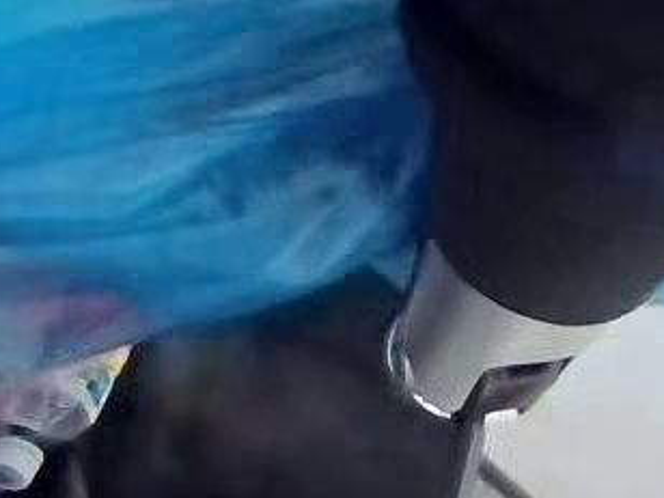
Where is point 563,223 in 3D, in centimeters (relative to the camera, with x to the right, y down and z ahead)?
(2.9, -0.3, 7.8)

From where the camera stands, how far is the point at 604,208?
0.073 metres

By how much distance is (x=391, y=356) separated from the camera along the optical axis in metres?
0.119

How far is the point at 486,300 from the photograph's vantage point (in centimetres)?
9.4

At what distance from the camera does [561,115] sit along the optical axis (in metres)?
0.068

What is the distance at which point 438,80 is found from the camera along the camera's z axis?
0.253 feet

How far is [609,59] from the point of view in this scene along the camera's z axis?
0.060 m

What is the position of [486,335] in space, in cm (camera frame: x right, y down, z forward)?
(2.4, 1.3, 10.0)

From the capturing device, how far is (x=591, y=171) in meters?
0.070

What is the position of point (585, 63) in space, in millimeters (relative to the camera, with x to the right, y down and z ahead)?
(26, -19, 63)

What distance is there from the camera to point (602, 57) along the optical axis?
60 mm

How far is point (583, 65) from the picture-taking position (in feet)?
0.206
